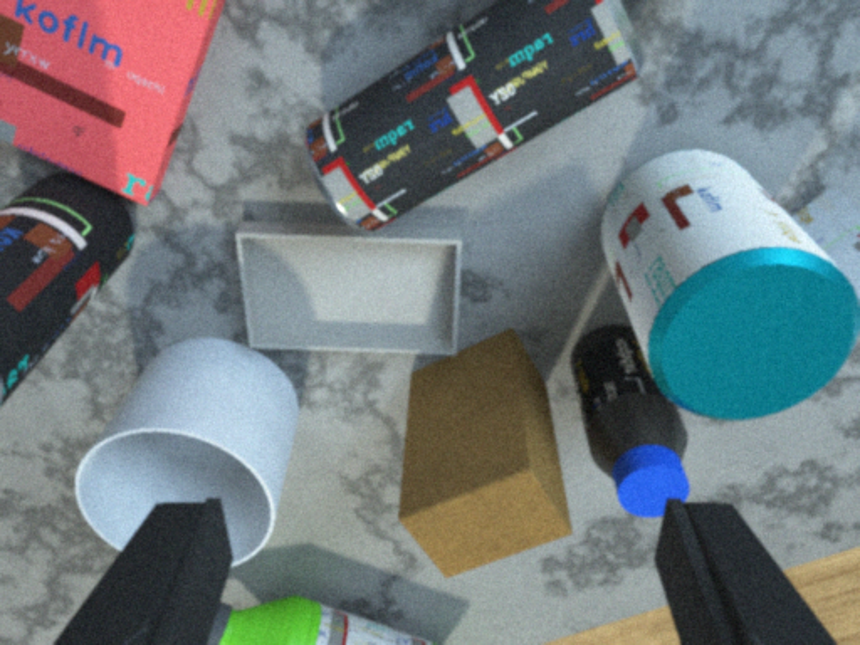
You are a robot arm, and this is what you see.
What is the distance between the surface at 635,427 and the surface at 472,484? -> Approximately 77 millimetres
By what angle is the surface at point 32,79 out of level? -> Approximately 0°
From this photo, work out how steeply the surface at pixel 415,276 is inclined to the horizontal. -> Approximately 0°
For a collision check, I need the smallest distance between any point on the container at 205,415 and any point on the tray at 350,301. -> Approximately 10 millimetres
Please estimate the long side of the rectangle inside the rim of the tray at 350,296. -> Approximately 104 millimetres
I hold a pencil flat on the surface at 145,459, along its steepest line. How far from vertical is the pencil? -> Approximately 2°
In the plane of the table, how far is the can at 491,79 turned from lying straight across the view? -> Approximately 32°
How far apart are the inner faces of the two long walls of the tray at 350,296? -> Approximately 61 millimetres
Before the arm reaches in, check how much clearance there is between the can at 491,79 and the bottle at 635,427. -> Approximately 117 millimetres
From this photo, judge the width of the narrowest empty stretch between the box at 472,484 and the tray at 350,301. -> Approximately 6 millimetres
